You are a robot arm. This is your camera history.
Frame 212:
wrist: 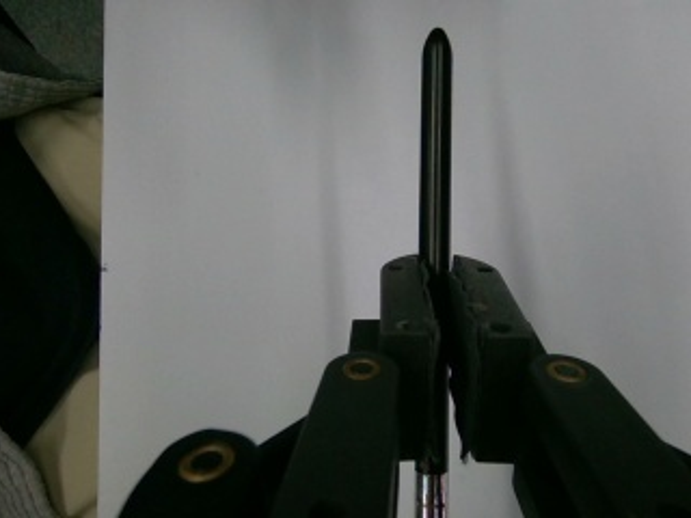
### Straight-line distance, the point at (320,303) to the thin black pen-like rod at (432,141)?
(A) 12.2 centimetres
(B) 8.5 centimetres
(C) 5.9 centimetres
A

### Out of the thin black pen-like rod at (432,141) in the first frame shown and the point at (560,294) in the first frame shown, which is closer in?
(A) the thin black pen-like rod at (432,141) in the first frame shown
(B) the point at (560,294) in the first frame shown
A

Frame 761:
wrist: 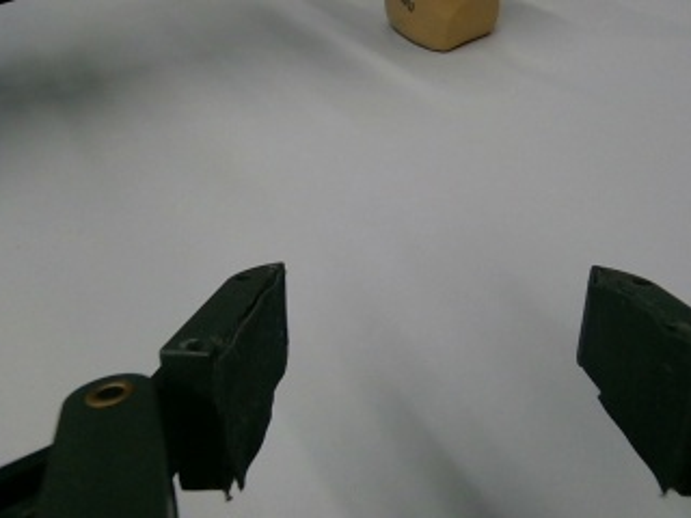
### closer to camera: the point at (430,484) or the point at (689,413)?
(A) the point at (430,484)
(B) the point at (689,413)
B

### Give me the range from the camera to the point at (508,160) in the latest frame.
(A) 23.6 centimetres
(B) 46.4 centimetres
A

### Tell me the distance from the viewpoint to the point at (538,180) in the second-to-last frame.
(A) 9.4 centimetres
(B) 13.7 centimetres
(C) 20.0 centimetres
C

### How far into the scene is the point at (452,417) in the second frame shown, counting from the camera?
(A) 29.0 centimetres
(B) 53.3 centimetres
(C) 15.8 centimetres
C

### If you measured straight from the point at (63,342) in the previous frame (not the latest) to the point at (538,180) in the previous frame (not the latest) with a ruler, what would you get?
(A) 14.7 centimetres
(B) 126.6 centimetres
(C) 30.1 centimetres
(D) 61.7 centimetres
C

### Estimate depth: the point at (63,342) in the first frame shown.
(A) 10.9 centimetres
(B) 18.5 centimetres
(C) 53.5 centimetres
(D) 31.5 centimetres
D

